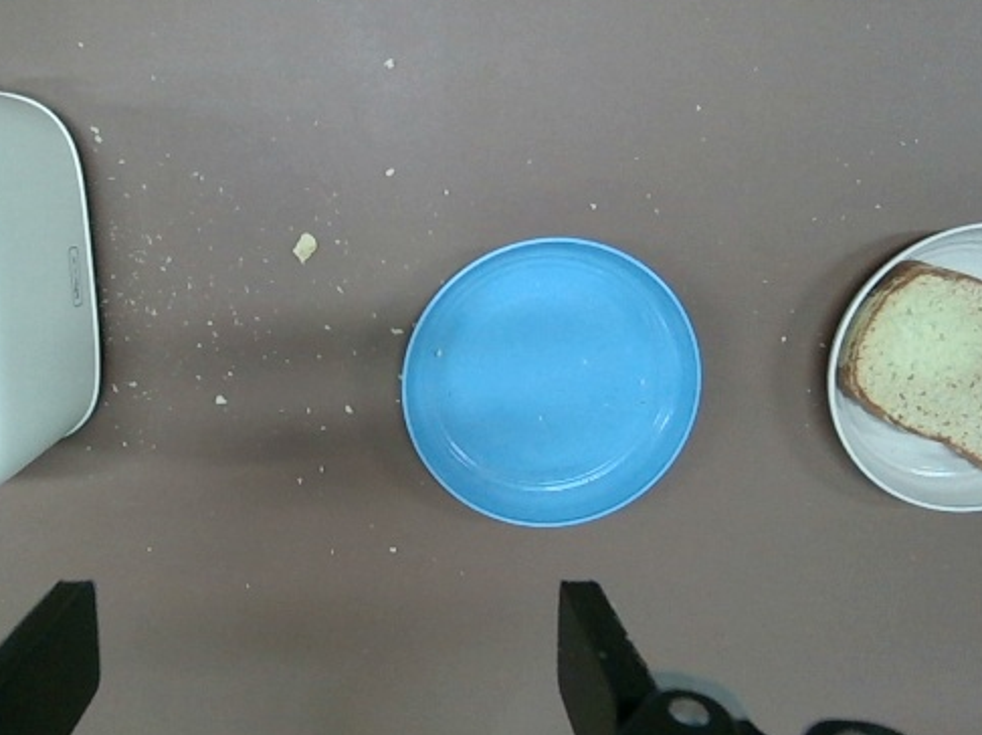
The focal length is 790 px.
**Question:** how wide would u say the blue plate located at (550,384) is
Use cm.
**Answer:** 19.8cm

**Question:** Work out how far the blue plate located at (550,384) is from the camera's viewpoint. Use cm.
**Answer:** 53.7cm

